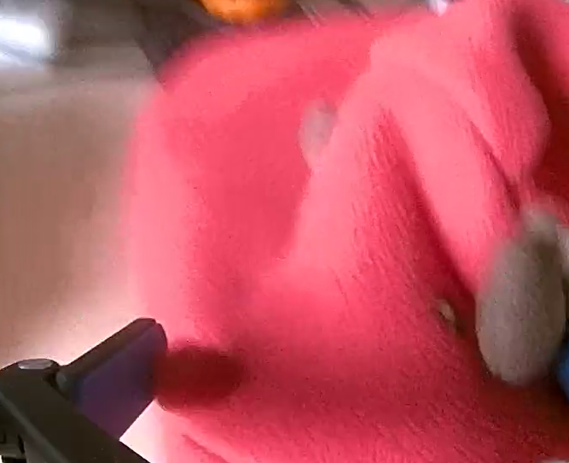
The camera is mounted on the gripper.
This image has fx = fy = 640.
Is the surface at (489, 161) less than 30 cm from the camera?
yes
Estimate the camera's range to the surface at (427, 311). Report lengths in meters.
0.128
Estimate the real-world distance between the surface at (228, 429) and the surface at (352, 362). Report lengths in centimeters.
2.9
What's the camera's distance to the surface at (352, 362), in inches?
5.0
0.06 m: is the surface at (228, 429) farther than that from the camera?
yes
